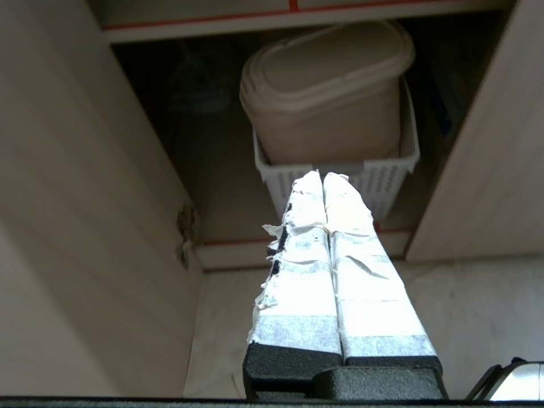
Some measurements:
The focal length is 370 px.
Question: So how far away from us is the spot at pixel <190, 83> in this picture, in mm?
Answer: 976

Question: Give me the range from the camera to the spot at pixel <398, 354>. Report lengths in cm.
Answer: 7.0

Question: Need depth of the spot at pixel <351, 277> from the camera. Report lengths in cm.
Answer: 8.3

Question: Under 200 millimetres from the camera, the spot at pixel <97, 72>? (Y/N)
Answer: N

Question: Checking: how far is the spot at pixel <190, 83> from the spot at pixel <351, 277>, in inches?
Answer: 38.6

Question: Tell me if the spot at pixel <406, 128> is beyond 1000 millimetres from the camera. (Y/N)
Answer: N

